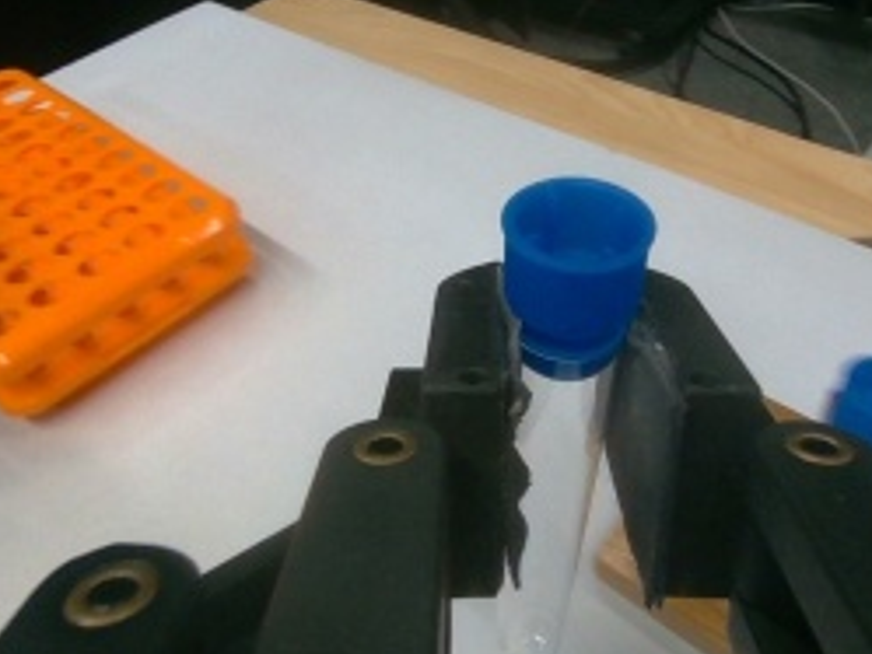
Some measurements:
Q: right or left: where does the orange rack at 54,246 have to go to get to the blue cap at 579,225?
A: right
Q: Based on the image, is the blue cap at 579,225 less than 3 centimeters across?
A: yes
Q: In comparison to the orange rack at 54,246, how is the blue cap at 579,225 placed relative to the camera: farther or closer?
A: closer
